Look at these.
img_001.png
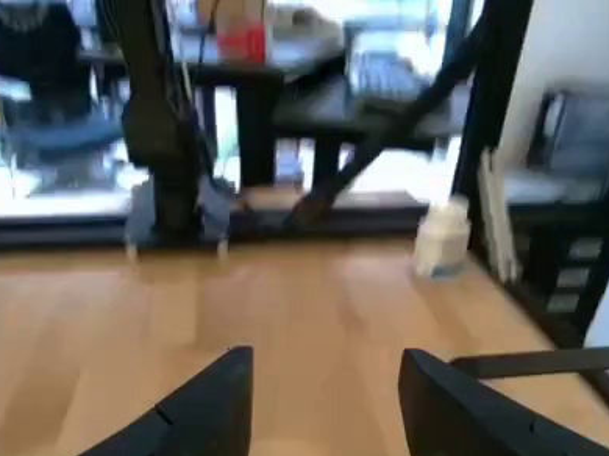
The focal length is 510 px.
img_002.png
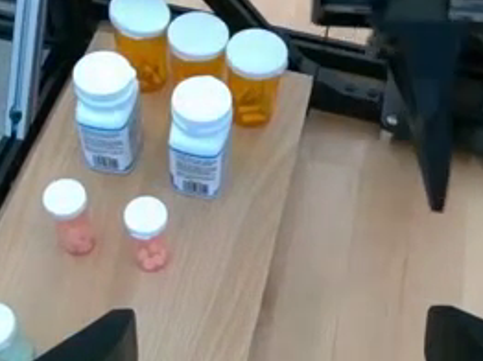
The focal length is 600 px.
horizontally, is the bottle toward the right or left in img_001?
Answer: right
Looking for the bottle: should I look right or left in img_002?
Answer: left
